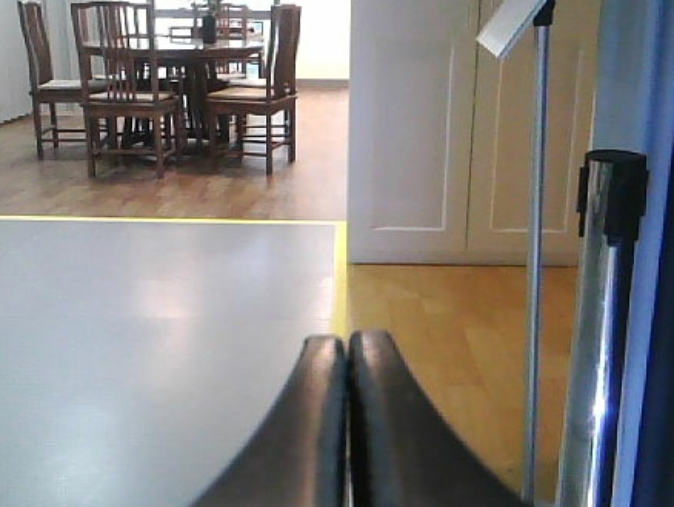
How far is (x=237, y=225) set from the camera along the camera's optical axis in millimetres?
3354

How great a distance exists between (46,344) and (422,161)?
1437mm

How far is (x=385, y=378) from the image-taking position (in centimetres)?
10.2

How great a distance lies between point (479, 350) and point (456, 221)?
0.74 metres

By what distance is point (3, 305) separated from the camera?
8.717 feet

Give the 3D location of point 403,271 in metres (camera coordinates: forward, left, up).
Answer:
(2.917, -0.254, -0.072)

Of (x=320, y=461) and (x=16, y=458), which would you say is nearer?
(x=320, y=461)

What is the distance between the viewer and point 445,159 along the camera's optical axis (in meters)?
2.84

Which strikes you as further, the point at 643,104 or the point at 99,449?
the point at 99,449

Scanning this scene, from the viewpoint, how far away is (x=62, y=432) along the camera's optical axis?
1928mm

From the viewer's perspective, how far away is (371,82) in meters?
2.74

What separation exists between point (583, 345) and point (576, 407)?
82mm

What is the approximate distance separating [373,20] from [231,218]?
1244mm

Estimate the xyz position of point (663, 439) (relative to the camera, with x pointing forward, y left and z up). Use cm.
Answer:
(113.5, -47.5, -27.0)

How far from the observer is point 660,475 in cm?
115.2

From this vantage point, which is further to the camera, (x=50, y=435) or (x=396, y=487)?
(x=50, y=435)

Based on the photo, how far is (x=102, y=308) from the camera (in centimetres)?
259.8

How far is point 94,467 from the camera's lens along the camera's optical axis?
179.8 centimetres

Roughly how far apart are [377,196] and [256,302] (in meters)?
0.65

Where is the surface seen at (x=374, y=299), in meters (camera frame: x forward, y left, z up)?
(2.669, -0.130, -0.161)

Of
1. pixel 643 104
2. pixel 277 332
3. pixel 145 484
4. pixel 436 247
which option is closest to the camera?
pixel 643 104

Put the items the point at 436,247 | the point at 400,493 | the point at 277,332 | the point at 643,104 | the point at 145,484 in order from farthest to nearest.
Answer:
the point at 436,247, the point at 277,332, the point at 145,484, the point at 643,104, the point at 400,493

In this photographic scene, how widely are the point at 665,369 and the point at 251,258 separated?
2045 mm
